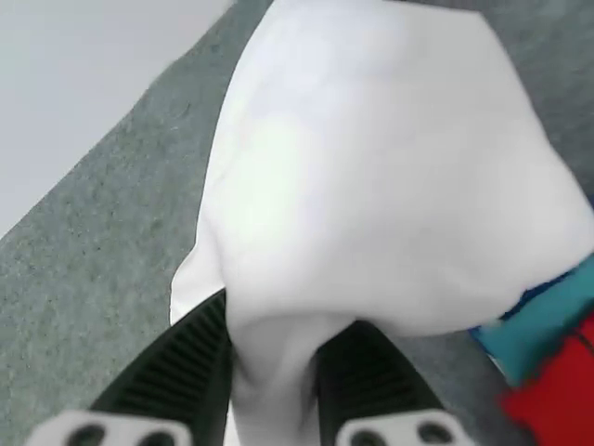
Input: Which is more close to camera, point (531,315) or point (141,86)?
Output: point (531,315)
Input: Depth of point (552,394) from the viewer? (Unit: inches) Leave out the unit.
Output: 7.4
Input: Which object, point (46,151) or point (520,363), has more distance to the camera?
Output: point (46,151)
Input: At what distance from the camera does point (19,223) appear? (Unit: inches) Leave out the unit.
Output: 14.5
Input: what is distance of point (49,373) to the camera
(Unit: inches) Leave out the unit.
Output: 13.1
